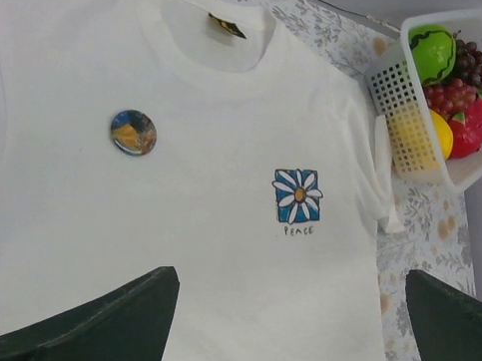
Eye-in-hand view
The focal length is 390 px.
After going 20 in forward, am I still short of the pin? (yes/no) no
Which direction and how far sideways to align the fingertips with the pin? left 6.0 in
